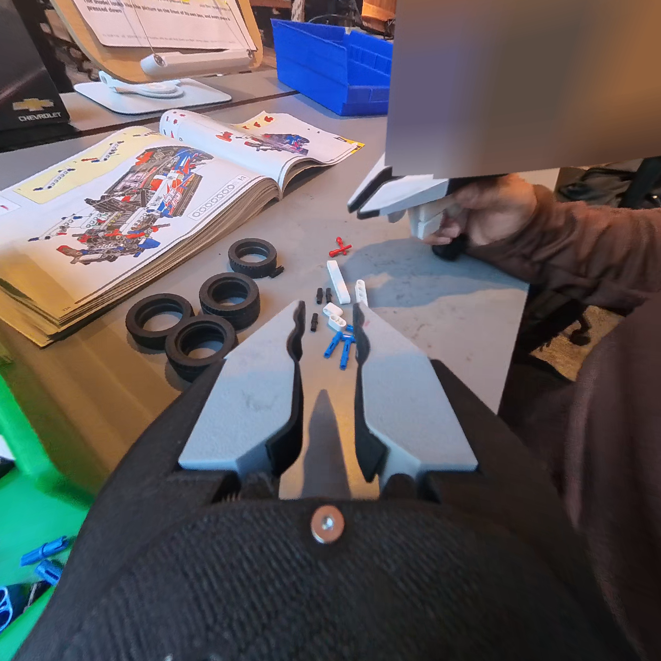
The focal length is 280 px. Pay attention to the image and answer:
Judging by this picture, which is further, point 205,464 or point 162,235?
point 162,235

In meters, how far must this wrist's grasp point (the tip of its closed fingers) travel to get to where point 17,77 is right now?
0.52

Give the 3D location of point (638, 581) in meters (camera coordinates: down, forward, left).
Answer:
(0.138, 0.152, -0.169)

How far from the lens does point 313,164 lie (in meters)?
0.37

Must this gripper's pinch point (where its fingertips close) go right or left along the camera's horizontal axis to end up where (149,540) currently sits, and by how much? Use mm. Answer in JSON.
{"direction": "left", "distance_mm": 33}

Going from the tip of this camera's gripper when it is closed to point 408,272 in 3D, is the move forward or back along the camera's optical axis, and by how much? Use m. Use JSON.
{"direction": "forward", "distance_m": 0.133}

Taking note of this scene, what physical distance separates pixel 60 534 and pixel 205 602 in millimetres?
145

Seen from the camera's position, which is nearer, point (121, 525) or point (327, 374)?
point (121, 525)

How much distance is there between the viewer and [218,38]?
1.484ft

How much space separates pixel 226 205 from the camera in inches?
10.47

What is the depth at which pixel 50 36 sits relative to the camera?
1.79 meters

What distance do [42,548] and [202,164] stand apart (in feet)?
1.06

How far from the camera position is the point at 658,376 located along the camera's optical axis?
185 mm

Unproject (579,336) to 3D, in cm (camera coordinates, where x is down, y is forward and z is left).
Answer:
(2.8, 121.7, -109.3)

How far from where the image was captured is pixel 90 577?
47 millimetres

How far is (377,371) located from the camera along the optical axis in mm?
89

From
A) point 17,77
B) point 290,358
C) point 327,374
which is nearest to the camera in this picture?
point 290,358

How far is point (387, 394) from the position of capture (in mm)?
81

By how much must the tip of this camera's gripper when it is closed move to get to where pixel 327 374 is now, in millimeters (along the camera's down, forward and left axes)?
(47, 47, 2)

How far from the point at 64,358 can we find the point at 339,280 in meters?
0.21

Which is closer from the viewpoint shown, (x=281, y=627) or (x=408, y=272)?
(x=281, y=627)

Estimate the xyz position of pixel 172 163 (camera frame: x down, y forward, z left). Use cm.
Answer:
(-17.8, 29.6, 16.9)

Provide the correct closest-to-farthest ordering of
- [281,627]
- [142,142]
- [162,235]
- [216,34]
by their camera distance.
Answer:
[281,627] → [162,235] → [142,142] → [216,34]

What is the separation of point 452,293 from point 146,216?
29.9 cm

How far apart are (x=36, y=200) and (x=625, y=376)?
1.699 feet

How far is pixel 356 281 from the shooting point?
0.27 meters

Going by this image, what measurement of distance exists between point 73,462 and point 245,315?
13.0 cm
